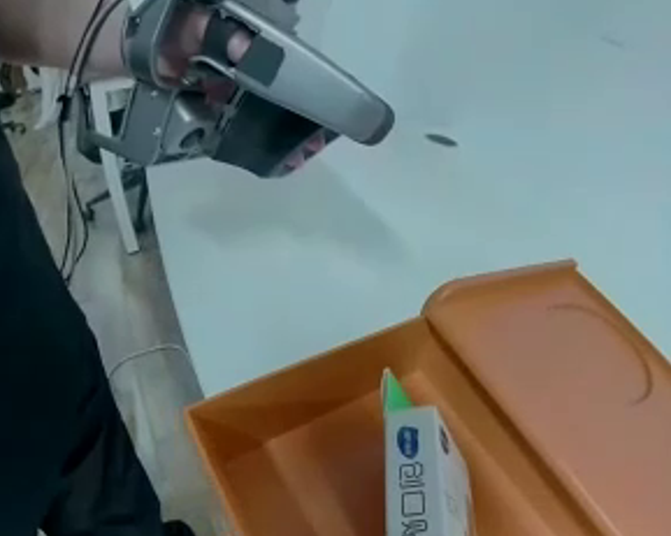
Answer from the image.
Give the pixel coordinates of an open orange box. Answer "skip" if you can't see it.
Answer: (x=254, y=430)
What's the straight distance from the spot at pixel (x=407, y=365) over to the spot at pixel (x=152, y=298)? Tell me briefly.
Answer: That's roughly 150.3 centimetres.
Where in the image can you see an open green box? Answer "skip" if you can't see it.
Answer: skip
